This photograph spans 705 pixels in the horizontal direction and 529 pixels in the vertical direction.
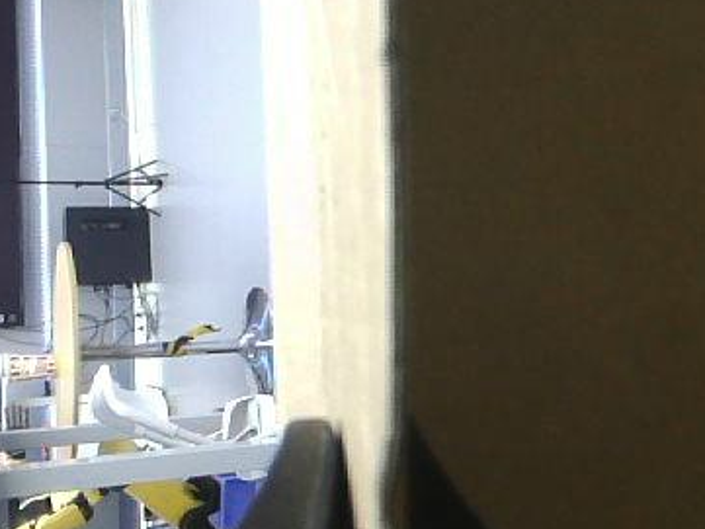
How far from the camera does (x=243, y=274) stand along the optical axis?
4125mm

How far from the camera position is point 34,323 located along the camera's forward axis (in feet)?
16.49

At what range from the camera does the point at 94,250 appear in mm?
5134

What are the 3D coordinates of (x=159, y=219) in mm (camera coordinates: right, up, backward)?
(-1038, 242, -5173)

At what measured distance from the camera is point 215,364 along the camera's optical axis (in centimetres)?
436.0

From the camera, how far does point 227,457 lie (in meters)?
2.01

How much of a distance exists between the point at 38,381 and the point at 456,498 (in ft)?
16.21

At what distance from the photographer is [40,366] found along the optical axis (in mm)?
4726

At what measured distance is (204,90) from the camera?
4512 mm

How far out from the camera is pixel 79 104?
17.139 feet

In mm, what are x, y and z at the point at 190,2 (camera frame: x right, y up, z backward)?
(-785, 1271, -4652)

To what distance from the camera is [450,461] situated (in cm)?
10.3

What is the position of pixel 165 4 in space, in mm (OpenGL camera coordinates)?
(-970, 1348, -4970)
